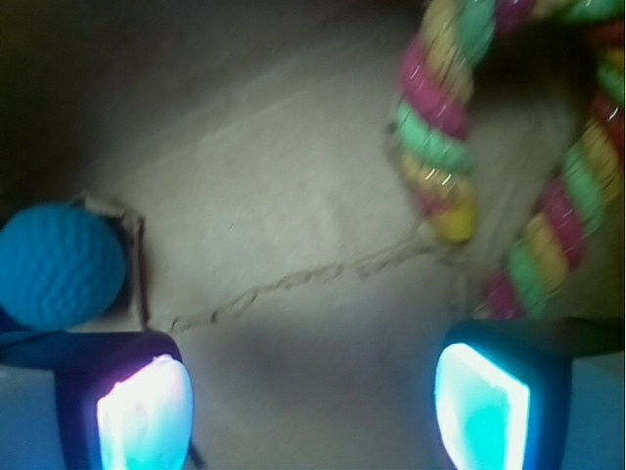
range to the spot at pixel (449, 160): 8.4 cm
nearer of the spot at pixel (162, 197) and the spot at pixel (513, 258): the spot at pixel (513, 258)
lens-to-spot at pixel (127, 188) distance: 12.1 cm
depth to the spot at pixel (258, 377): 10.9 cm
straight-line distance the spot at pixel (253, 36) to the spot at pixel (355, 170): 5.8 cm
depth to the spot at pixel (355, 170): 10.8 cm
